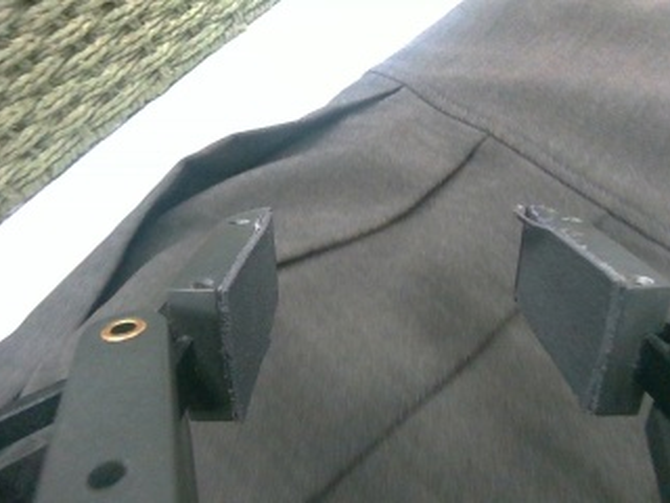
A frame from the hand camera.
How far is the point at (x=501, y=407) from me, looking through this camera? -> ~4.8 in.
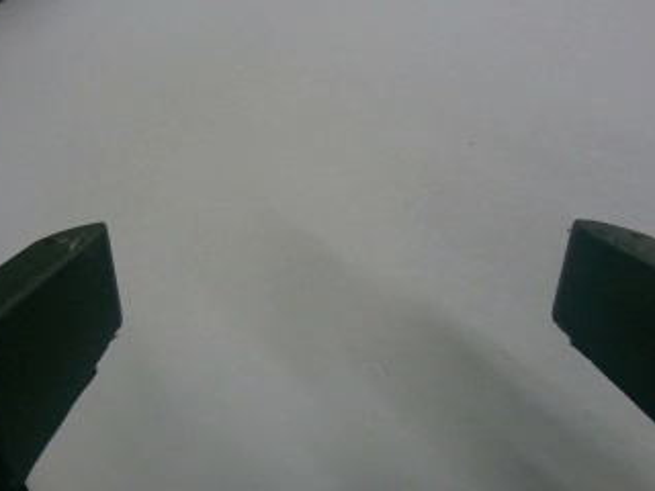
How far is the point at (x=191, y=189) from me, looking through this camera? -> ~7.5 in.
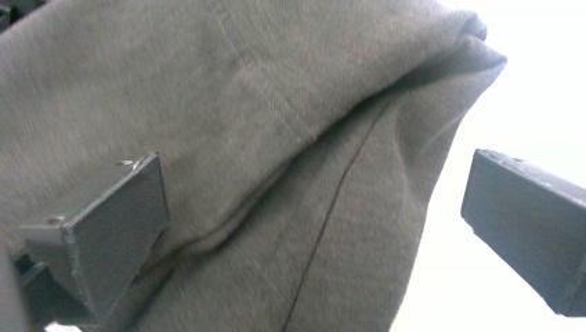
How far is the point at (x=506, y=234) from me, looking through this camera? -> ~3.1 in.
